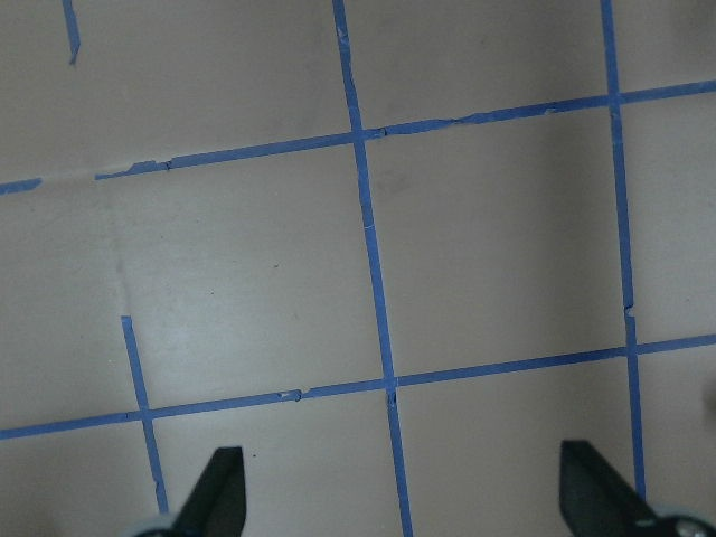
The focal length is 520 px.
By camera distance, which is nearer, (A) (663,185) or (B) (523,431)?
(A) (663,185)

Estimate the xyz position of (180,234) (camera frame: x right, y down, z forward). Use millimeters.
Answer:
(-176, -29, 495)

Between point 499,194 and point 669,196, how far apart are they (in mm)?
161

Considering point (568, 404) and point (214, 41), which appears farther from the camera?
point (568, 404)

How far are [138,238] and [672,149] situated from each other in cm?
51.2

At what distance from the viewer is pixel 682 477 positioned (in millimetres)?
526

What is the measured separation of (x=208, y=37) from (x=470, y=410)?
1.422 feet

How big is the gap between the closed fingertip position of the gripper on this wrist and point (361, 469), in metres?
0.395

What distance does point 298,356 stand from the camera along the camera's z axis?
1.674 ft

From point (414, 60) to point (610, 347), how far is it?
334 millimetres

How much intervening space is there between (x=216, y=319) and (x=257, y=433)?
0.405ft

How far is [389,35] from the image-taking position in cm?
47.0

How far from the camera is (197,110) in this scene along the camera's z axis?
479 mm

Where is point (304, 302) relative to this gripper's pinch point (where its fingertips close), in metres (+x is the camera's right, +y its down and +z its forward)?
(-0.069, -0.023, 0.343)

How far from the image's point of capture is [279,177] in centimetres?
48.7

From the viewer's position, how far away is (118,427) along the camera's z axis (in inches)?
20.48

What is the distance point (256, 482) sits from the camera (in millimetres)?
528

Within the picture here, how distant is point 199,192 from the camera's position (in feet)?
1.605

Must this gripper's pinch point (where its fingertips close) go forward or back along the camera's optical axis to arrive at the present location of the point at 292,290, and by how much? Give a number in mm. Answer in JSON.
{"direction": "forward", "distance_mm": 342}

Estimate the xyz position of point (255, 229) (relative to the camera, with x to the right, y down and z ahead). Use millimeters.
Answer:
(-104, -34, 494)

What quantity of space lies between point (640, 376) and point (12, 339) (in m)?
0.622

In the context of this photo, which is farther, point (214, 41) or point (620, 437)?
point (620, 437)

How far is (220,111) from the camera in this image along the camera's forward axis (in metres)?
0.479

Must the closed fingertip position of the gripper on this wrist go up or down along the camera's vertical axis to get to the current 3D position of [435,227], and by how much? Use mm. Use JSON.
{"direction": "up", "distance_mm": 96}

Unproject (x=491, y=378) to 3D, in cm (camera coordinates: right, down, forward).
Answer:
(12.6, 11.3, 51.3)
